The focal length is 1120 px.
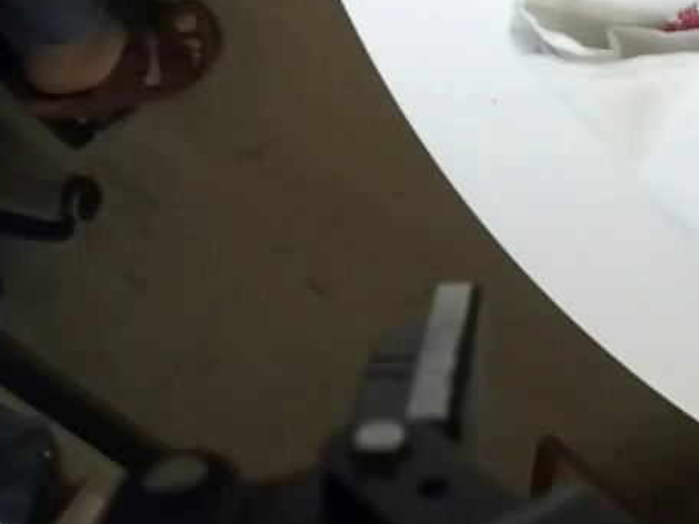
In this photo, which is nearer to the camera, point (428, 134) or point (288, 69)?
point (428, 134)

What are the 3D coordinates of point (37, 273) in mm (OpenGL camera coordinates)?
(-587, -18, -2358)

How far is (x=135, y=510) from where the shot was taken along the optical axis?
109mm

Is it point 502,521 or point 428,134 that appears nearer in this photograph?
point 502,521

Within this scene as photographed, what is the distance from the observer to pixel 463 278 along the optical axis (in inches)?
74.07

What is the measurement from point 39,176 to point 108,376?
568 mm

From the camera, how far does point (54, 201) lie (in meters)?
2.15

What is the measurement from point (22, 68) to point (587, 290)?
111.9 cm

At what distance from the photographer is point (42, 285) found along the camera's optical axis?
94.04 inches

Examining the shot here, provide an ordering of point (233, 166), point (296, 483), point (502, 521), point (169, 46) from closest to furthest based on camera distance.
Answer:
point (502, 521), point (296, 483), point (169, 46), point (233, 166)

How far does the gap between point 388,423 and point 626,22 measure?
13.25 inches

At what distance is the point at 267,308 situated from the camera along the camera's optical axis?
215.4 centimetres

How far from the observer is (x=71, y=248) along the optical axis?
88.76 inches

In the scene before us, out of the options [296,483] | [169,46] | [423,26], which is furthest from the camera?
[169,46]

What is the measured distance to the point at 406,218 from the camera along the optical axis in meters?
1.84

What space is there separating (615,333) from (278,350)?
5.538 feet

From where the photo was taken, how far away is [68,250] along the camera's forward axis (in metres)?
2.27

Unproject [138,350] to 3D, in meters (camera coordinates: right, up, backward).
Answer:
(-0.410, -0.175, -2.418)

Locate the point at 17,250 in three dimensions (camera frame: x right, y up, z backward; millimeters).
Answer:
(-618, 26, -2334)

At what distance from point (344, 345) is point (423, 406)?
2.02 m

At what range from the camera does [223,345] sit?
90.36 inches

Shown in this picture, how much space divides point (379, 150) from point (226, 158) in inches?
11.42
